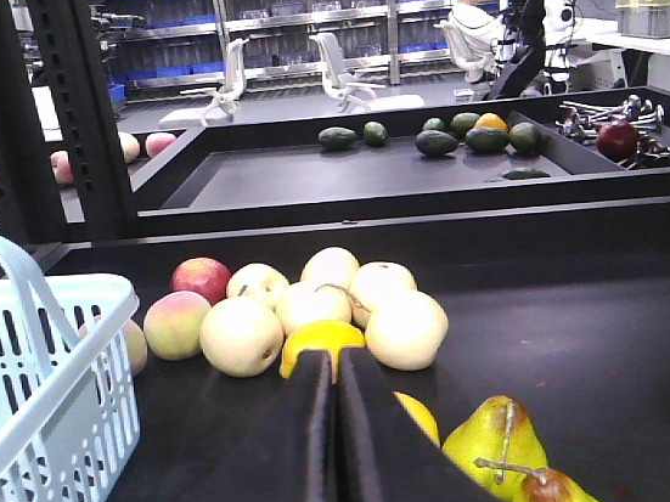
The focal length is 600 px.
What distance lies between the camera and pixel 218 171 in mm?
1421

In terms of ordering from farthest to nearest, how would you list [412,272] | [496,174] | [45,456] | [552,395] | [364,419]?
1. [496,174]
2. [412,272]
3. [552,395]
4. [45,456]
5. [364,419]

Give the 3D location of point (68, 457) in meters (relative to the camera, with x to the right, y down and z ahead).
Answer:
(-0.183, 0.142, 0.417)

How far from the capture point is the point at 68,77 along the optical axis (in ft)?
2.595

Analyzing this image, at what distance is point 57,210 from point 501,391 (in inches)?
28.44

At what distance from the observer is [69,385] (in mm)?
396

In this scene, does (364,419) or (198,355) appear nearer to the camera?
(364,419)

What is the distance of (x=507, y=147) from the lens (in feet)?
4.582

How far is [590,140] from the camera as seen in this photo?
4.337ft

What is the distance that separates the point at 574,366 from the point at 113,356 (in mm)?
431

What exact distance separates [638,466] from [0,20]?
916 mm

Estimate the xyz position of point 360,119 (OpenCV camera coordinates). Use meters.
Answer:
(0.067, -0.350, 1.598)

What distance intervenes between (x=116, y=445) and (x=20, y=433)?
0.535 ft

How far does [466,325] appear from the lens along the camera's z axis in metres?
0.693

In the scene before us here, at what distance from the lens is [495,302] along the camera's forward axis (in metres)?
0.738

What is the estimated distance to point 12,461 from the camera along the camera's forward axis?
33.4cm

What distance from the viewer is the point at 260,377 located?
638mm

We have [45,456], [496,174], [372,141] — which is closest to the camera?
[45,456]

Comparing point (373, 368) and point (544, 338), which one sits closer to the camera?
point (373, 368)

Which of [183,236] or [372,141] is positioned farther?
[372,141]

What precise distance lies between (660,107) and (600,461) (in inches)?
47.09

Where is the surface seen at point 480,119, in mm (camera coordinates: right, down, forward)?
(343, -310, 1418)

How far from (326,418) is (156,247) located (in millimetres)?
796
